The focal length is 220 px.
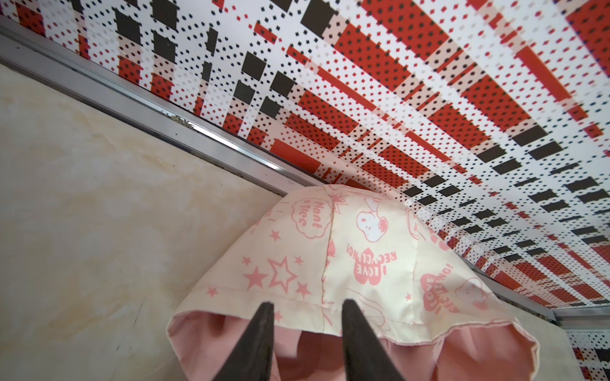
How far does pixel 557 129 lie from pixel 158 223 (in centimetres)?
36.2

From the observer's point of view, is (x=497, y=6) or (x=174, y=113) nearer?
(x=497, y=6)

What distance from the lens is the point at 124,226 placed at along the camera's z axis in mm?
168

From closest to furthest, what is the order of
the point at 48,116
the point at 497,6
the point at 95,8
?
1. the point at 497,6
2. the point at 48,116
3. the point at 95,8

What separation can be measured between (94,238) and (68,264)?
1.9cm

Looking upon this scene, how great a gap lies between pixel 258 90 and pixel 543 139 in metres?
0.290

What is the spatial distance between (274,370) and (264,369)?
8.5cm

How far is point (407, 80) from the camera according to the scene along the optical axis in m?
0.199

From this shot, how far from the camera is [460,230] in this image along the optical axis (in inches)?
15.02

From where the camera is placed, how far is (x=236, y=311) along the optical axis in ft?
0.445

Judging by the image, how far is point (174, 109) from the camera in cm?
24.6

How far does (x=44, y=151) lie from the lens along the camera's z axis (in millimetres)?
162

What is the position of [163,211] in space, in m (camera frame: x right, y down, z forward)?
(-0.115, 0.016, 0.184)

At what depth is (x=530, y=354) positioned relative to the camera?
17.7cm

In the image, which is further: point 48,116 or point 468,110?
point 468,110

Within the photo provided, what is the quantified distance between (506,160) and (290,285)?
268 millimetres

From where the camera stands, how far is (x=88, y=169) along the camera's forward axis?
171 mm

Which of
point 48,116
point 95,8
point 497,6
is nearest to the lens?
point 497,6

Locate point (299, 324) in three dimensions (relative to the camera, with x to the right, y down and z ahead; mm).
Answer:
(-4, 84, 155)

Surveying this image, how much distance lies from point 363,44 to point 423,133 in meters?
0.114

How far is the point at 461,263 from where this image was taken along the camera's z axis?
0.235 metres

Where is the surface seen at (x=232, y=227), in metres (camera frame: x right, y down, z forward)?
(-0.066, 0.031, 0.207)
